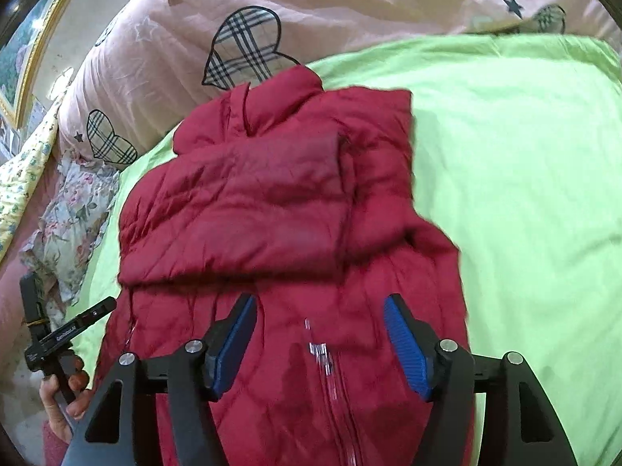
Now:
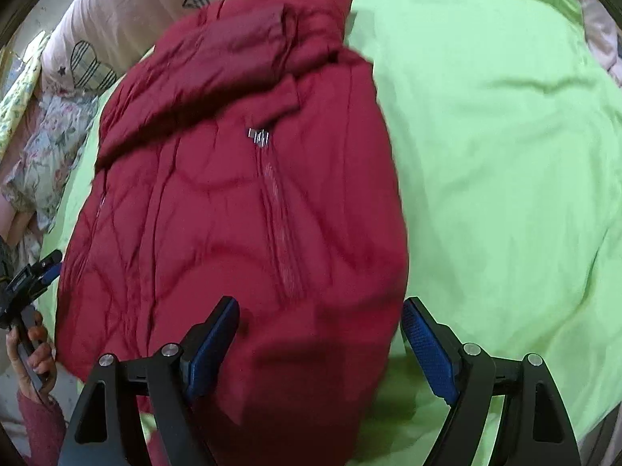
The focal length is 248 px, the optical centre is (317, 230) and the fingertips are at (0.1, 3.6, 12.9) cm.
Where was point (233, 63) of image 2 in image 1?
[279, 237]
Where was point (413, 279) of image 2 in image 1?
out of view
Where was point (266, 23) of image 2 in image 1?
[318, 170]
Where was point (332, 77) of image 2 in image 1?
[411, 271]
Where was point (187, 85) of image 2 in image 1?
[219, 254]
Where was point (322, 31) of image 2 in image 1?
[389, 177]
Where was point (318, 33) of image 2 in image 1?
[383, 181]
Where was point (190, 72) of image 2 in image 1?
[220, 231]
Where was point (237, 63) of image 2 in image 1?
[285, 238]
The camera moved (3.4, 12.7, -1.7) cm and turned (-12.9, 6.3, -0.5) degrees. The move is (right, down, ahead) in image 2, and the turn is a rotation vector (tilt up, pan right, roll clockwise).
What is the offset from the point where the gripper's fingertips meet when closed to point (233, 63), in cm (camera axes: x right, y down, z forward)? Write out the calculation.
Match in image 1: (279, 237)
Lens distortion: too large to triangulate
Estimated depth ≈ 19.3 cm
Right of the camera ≈ -8.3 cm
Down from the camera ≈ -16.4 cm
Offset = (right, down, depth) - fingertips = (-8.3, -16.4, 19.3) - (0.1, 3.6, 12.9) = (-8.4, -20.0, 6.4) cm
Is that point where the fingertips would close? no
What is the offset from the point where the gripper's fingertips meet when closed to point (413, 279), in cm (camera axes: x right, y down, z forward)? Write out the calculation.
Match in image 1: out of view, so can't triangulate
Estimated depth ≈ 13.7 cm
Right of the camera ≈ 5.7 cm
Down from the camera ≈ 2.9 cm
Offset = (right, down, depth) - fingertips = (5.7, 2.9, 13.7) - (0.1, 3.6, 12.9) = (5.6, -0.7, 0.8) cm
Is that point where the fingertips would close? no
